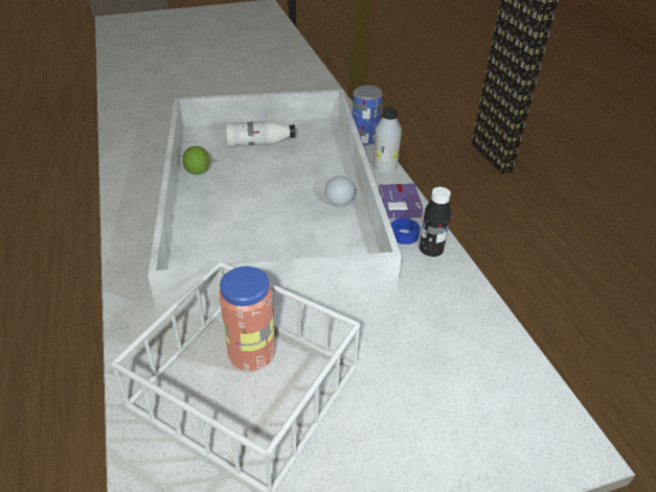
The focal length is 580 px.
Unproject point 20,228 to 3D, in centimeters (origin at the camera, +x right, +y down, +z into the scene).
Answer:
(-129.3, -7.5, 238.6)

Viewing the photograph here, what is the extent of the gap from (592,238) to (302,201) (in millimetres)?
1691

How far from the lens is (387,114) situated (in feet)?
3.812

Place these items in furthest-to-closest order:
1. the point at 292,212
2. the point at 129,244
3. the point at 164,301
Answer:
the point at 292,212 > the point at 129,244 > the point at 164,301

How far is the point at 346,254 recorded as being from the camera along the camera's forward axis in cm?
103.8

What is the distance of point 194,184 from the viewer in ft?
3.912

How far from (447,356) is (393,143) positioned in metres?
0.497

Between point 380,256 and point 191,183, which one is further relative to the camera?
point 191,183

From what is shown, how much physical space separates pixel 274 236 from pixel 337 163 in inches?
10.93

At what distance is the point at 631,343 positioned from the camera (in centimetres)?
199.4

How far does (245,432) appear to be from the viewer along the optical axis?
77.4 cm

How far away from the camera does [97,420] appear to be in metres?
1.726

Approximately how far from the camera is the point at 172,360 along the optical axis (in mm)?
849

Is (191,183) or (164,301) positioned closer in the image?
(164,301)

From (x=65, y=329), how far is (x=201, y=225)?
116.2 cm

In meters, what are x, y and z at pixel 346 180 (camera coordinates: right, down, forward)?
(0.037, -0.128, 1.115)

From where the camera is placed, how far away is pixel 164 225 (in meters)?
1.005

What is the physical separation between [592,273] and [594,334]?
1.056ft

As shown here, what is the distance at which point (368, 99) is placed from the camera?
4.078 ft

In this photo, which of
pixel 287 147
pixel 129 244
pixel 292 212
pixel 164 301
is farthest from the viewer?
pixel 287 147

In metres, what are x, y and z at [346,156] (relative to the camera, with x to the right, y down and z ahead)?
(0.042, -0.201, 1.283)

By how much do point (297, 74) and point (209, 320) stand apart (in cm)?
92.4
